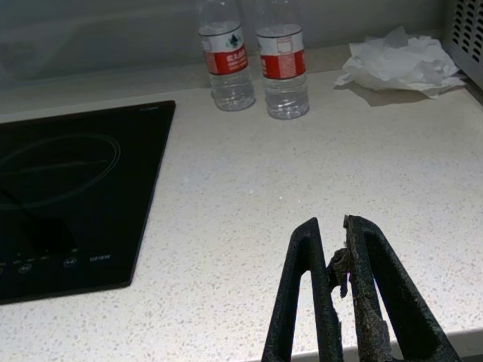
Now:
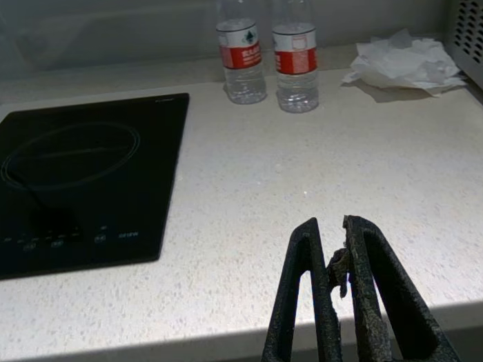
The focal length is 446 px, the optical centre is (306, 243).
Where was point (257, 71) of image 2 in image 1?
[244, 76]
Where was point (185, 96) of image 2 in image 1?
[171, 103]
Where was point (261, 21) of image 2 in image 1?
[245, 23]
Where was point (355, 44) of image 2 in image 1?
[347, 44]
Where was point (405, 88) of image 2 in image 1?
[400, 90]
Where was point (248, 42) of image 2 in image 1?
[232, 46]
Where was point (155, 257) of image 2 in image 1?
[127, 282]
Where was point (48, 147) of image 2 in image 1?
[26, 161]
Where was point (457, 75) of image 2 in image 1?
[456, 75]
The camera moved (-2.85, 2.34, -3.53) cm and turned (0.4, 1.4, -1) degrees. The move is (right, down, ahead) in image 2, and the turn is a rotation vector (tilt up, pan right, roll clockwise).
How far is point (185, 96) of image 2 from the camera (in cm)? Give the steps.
Same point in image 1: (171, 103)
Lens distortion: small
Without the rotation = (171, 103) rotated by (-0.4, -1.4, 1) degrees = (162, 103)
Parallax in x = 162 - 185 = -23 px
Pixels from centre = 162 - 306 = -144 px
Depth = (focal length × move right - pixels from centre × move ahead) / parallax = (446 × (-2.85) - (-144) × (-3.53)) / (-23) = (-1271.1 - 508.32) / (-23) = -1779.42 / (-23) = 77.4 cm
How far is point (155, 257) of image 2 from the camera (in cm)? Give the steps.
Same point in image 1: (127, 282)
Lens distortion: small
Without the rotation = (127, 282) rotated by (-0.4, -1.4, 1) degrees = (113, 282)
Parallax in x = 113 - 155 = -42 px
Pixels from centre = 113 - 306 = -193 px
Depth = (focal length × move right - pixels from centre × move ahead) / parallax = (446 × (-2.85) - (-193) × (-3.53)) / (-42) = (-1271.1 - 681.29) / (-42) = -1952.39 / (-42) = 46.5 cm
